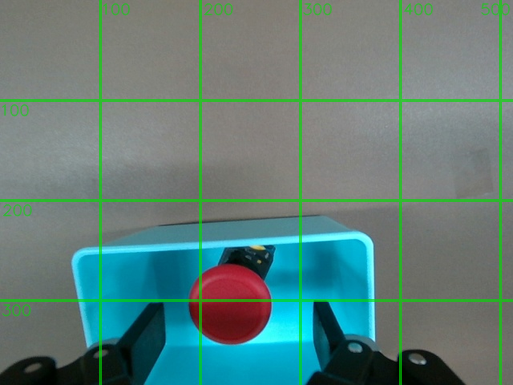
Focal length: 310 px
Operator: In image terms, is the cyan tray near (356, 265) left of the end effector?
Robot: No.
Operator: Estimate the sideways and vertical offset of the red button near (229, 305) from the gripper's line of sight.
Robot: Left by 0.3 cm, then up by 1.4 cm.
